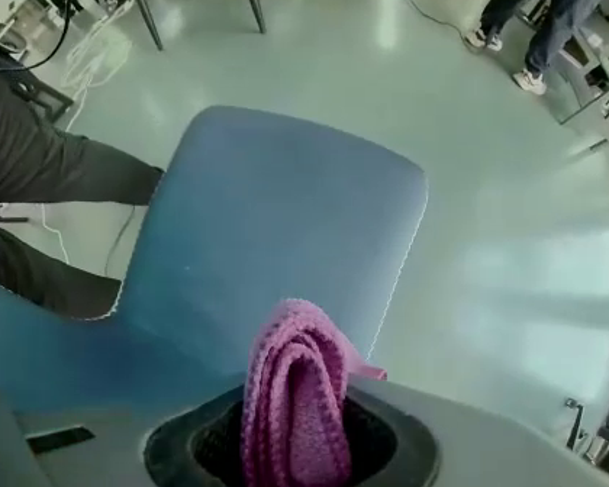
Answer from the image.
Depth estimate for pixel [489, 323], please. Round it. About 66 centimeters.
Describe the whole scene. A folded pinkish-purple cloth sits in a dark holder at the bottom of the view, in front of a blue, rounded panel that looks like part of a chair. Below is a pale, shiny floor with cables on it. Someone's dark-clothed legs are at the left, and another person's legs and light shoes are at the top right.
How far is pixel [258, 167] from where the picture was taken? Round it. About 30 centimeters.
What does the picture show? It shows a folded pink cloth held in front of a blue chair-like surface, with people's legs and a pale floor around it.
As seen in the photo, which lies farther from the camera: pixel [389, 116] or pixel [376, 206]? Pixel [389, 116].
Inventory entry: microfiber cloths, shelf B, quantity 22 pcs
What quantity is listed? 22 pcs
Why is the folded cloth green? The folded cloth is actually pinkish-purple, not green.
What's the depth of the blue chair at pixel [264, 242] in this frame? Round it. About 28 centimeters.
